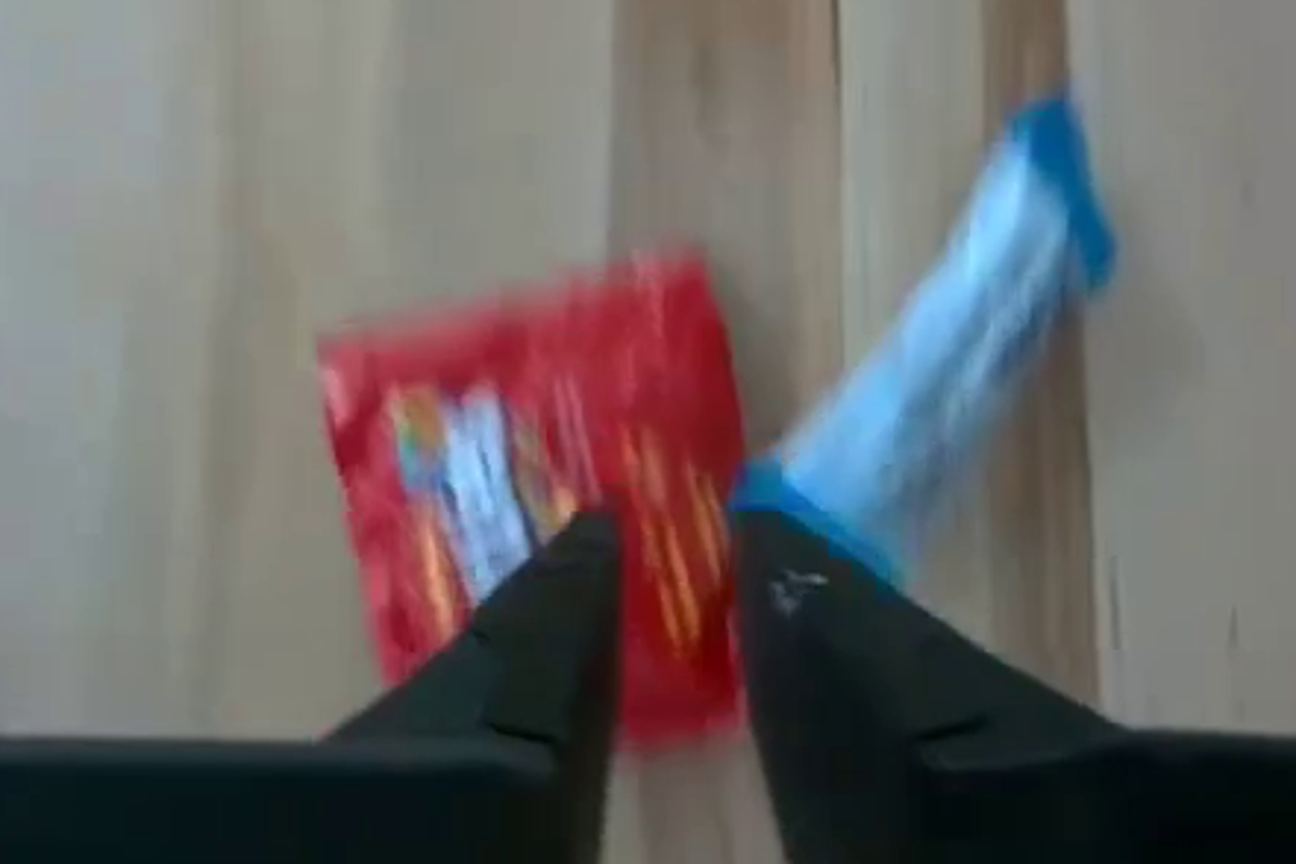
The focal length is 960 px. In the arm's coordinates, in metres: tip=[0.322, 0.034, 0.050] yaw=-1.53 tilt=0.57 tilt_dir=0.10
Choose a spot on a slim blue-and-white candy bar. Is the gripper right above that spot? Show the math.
Slim blue-and-white candy bar: pixel (924, 351)
Where the gripper would land: (675, 570)
Gap right in the picture ≈ 0.039 m
Gap up in the picture ≈ 0.033 m
Picture right, in the arm's axes = (cos(yaw), sin(yaw)) = (cos(-1.53), sin(-1.53)) = (0.041, -0.999)
Picture up, in the arm's axes = (-sin(yaw), cos(yaw)) = (0.999, 0.041)
Move = gap right * picture right + gap up * picture up = 0.039 * (0.041, -0.999) + 0.033 * (0.999, 0.041) = (0.035, -0.038) m
Goal = tip + move = (0.322, 0.034) + (0.035, -0.038) = (0.357, -0.004) m
Length of the move = sqrt(0.035^2 + (-0.038)^2) = 0.052 m
Lined up (within 0.02 m)? 0.052 >= 0.02, so no
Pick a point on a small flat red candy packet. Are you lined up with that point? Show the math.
Small flat red candy packet: pixel (539, 477)
Where the gripper would land: (675, 570)
Gap right in the picture ≈ -0.022 m
Gap up in the picture ≈ 0.015 m
Picture right, in the arm's axes = (cos(yaw), sin(yaw)) = (cos(-1.53), sin(-1.53)) = (0.041, -0.999)
Picture up, in the arm's axes = (-sin(yaw), cos(yaw)) = (0.999, 0.041)
Move = gap right * picture right + gap up * picture up = -0.022 * (0.041, -0.999) + 0.015 * (0.999, 0.041) = (0.014, 0.023) m
Goal = tip + move = (0.322, 0.034) + (0.014, 0.023) = (0.336, 0.057) m
Length of the move = sqrt(0.014^2 + 0.023^2) = 0.027 m
Lined up (within 0.02 m)? 0.027 >= 0.02, so no
